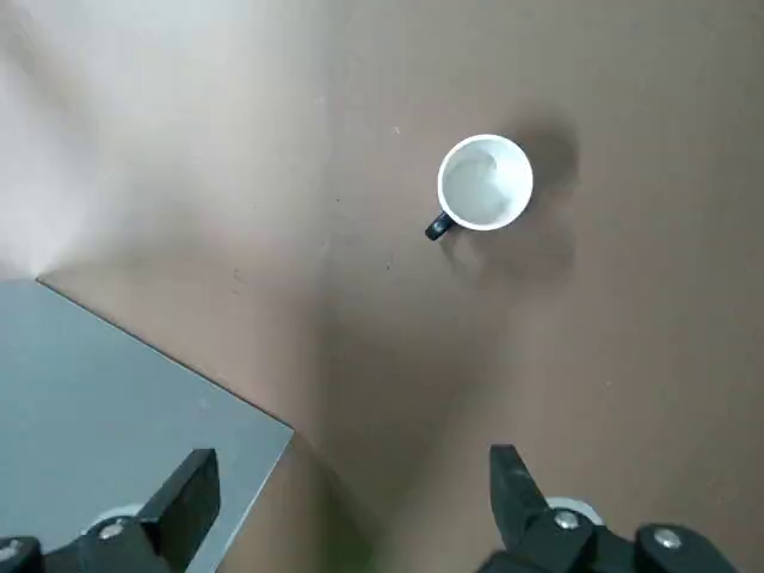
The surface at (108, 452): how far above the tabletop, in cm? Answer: 20.1 cm
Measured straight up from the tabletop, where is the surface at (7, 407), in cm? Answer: 21.3 cm
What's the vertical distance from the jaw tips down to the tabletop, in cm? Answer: 41.7 cm
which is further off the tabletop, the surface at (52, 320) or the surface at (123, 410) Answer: the surface at (123, 410)
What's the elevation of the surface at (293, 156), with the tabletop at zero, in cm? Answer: 0.0 cm
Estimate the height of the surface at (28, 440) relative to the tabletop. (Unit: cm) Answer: 23.2 cm
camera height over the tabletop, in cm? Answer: 56.5 cm
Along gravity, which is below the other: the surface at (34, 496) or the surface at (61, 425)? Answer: the surface at (61, 425)
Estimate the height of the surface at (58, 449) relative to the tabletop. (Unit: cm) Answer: 22.6 cm
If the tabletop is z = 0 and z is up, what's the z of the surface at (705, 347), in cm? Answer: 0.0 cm
